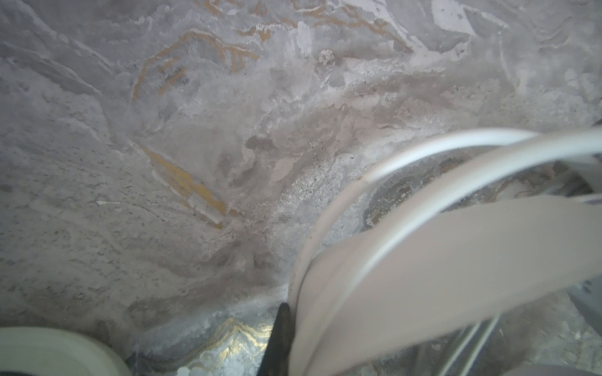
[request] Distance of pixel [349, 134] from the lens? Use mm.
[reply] Roughly 124mm
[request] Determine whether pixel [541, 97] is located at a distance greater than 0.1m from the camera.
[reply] Yes
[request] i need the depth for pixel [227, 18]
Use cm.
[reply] Roughly 11cm
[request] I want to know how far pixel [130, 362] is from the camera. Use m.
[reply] Roughly 0.11m
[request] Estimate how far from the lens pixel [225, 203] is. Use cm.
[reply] Roughly 11cm
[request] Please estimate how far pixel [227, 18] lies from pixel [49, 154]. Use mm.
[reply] Roughly 104mm
